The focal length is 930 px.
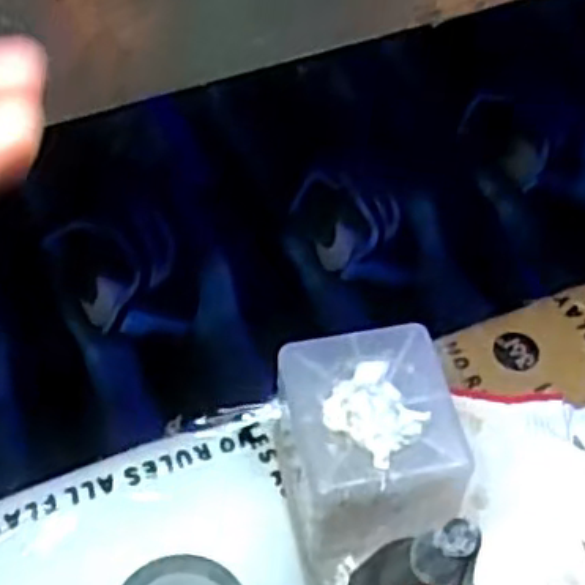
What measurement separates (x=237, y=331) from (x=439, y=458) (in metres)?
0.294

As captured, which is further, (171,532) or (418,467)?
(171,532)

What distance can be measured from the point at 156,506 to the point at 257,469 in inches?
2.83

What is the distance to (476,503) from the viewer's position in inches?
24.01

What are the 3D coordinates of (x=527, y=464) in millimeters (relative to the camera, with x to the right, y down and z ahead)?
(158, 116, 617)

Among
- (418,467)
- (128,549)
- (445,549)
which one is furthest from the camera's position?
(128,549)

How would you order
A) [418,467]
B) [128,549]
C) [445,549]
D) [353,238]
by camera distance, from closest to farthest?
[445,549], [418,467], [128,549], [353,238]

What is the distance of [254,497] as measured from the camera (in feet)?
2.011

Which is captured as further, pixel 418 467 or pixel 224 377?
pixel 224 377

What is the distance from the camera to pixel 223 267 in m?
0.801

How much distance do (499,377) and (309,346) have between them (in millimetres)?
184

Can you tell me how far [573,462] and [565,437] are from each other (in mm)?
24

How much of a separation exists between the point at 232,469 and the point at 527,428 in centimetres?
20.4

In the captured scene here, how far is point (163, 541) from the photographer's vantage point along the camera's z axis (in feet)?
1.942

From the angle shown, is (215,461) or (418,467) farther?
(215,461)

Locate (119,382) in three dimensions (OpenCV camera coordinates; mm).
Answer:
(-135, 70, 719)

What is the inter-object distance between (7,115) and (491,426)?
0.476 metres

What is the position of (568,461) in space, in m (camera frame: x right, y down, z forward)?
(0.185, 0.114, 0.615)

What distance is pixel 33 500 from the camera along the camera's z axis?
0.603 meters

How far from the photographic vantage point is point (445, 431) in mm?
525

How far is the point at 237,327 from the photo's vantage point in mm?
774

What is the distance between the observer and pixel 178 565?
533 millimetres

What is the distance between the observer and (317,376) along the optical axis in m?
0.550
